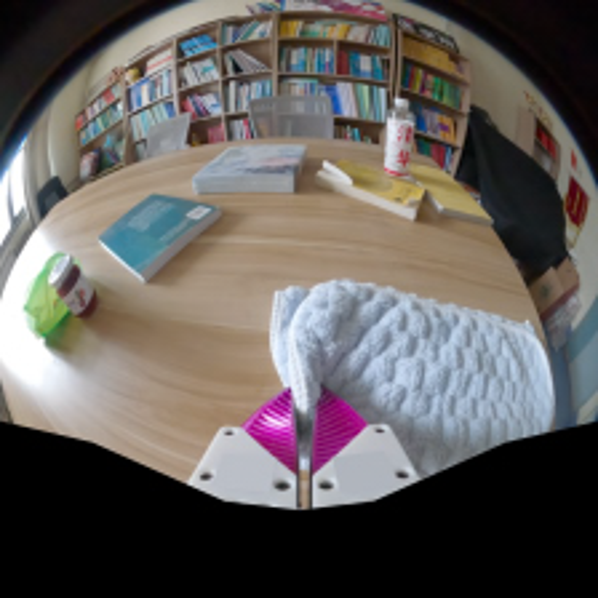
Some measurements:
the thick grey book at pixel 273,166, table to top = 2 inches
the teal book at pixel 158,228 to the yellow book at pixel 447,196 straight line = 23 inches
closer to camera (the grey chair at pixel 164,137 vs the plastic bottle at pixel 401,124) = the plastic bottle
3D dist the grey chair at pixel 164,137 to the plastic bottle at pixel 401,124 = 74 inches
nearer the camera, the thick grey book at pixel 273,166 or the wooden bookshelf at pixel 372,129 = the thick grey book
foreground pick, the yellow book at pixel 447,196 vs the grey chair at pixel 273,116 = the yellow book
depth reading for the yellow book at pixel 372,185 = 16 inches
